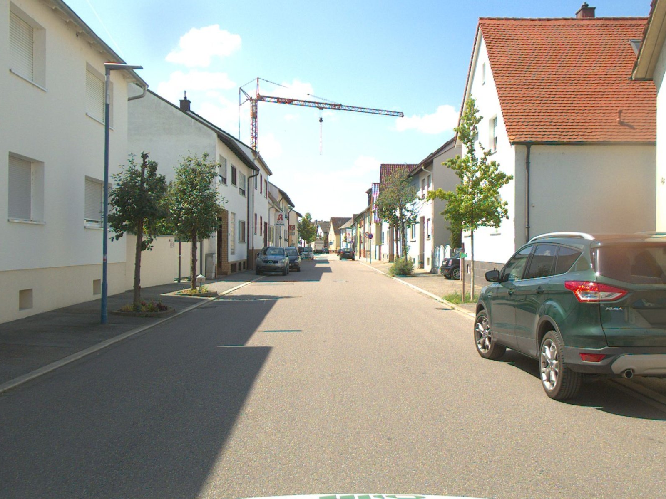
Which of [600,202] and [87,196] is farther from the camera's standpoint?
[600,202]

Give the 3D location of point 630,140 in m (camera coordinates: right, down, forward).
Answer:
(9.52, -3.33, 21.44)

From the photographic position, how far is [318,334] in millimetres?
11978

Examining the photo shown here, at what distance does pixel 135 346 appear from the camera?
10.9 metres

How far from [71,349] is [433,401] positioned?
237 inches

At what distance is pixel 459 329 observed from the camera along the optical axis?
1329 cm

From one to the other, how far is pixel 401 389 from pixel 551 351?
5.49ft

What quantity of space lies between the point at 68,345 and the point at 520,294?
687 cm

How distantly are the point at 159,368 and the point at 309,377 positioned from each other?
2.10m

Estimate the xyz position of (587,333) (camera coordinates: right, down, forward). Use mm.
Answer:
(2461, 772, 6488)

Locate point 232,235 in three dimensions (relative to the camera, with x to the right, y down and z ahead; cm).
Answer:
(-566, -75, 3795)

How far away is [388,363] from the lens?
9078 mm

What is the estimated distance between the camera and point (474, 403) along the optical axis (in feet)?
22.0

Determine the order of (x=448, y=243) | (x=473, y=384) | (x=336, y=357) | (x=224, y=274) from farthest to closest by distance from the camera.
(x=448, y=243)
(x=224, y=274)
(x=336, y=357)
(x=473, y=384)

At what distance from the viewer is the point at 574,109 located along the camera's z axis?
73.6ft

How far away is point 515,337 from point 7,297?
31.8 ft

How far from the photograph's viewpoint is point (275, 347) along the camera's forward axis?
1047 cm

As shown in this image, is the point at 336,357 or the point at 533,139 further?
the point at 533,139

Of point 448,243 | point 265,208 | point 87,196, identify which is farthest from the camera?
point 265,208

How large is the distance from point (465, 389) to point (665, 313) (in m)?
2.21

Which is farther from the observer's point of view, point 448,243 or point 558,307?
point 448,243

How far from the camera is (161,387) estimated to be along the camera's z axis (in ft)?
24.7

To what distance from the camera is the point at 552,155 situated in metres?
21.6
